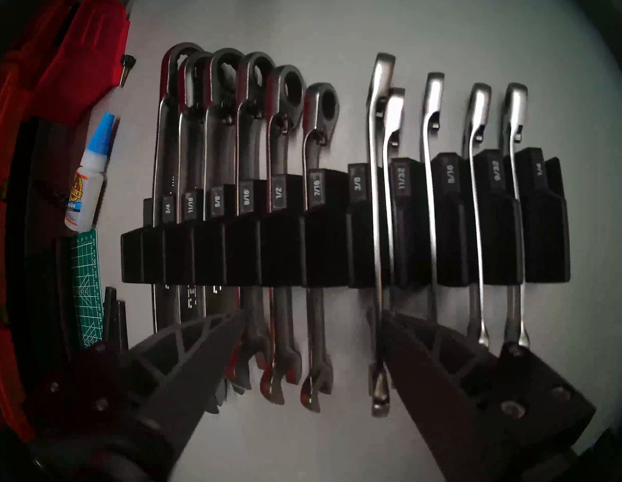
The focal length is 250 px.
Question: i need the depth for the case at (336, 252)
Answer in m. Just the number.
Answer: 0.104

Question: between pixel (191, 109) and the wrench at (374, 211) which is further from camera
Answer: pixel (191, 109)

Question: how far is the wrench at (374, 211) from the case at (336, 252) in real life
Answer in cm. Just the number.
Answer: 2.3

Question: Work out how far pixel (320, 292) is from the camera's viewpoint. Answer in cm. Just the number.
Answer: 12.7

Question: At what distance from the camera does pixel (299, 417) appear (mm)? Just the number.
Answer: 135

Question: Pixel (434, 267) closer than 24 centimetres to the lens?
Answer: yep

